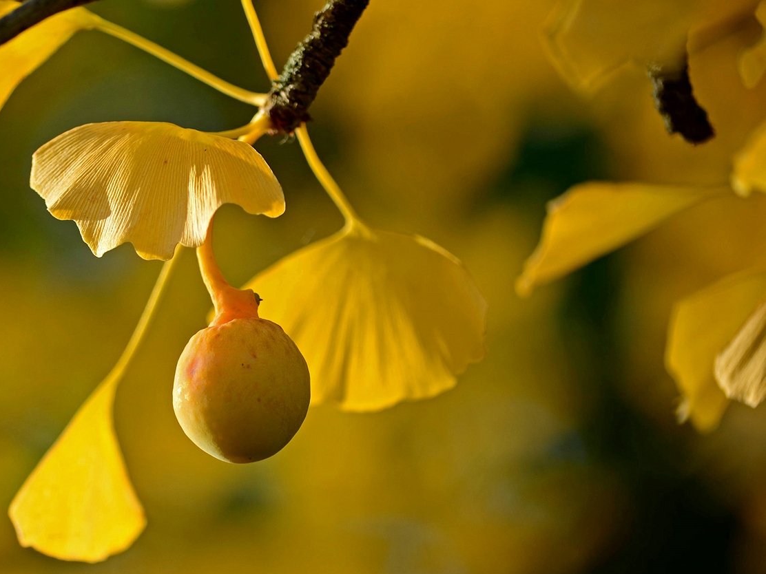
**Width across the ginkgo fruit @ (239, 378), please. Reply in plain English.**
Side to side, the width of the ginkgo fruit @ (239, 378) is about 2.3cm.

**Let me know the length of the ginkgo fruit @ (239, 378). Reply in plain English.**
Based on the photo, the length of the ginkgo fruit @ (239, 378) is estimated at 4.2cm.

**Of the leaf stem @ (180, 62) and the tree branch @ (679, 104), which one is farther from the camera? Reply in plain English.**
For the tree branch @ (679, 104) versus the leaf stem @ (180, 62), the deeper object is the leaf stem.

**Please compute the straight-line distance between the leaf stem @ (180, 62) and the yellow ginkgo leaf @ (148, 183). Reply in plain English.**
The straight-line distance between the leaf stem @ (180, 62) and the yellow ginkgo leaf @ (148, 183) is 7.2cm.

